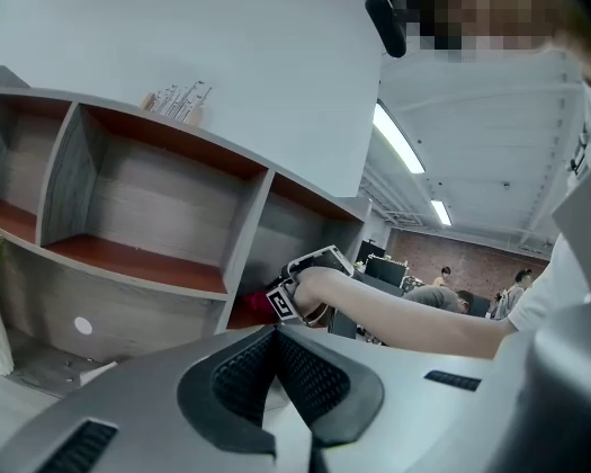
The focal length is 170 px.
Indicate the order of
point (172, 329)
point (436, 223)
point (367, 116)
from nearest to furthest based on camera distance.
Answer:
point (172, 329)
point (367, 116)
point (436, 223)

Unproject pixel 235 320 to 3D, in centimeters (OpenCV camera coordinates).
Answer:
(-11.1, 15.9, 28.8)

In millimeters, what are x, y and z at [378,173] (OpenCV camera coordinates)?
(1666, -1242, 3139)

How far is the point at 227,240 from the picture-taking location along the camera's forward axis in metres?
0.335

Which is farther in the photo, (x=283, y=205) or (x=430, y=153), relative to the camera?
(x=430, y=153)

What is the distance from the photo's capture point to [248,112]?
0.333 meters

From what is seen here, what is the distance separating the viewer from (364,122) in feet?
1.760

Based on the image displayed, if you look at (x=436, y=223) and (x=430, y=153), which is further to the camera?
(x=436, y=223)

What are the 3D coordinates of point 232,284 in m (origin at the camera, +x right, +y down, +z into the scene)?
(-0.098, 0.075, 0.248)

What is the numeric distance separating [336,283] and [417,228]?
18.650 ft

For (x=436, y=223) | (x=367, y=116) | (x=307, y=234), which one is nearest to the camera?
(x=307, y=234)

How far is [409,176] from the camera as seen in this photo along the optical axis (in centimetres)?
286.0

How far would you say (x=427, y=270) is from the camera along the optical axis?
424.8cm

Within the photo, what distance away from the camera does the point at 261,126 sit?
35.6 cm

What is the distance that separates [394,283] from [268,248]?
2371 millimetres

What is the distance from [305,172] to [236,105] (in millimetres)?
236

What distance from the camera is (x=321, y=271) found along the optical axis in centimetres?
26.2

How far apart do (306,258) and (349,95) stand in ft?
1.914

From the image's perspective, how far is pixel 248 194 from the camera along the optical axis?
30.3 centimetres

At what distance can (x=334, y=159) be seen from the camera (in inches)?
19.10

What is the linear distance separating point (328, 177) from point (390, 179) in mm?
3546

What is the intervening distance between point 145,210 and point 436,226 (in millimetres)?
5866
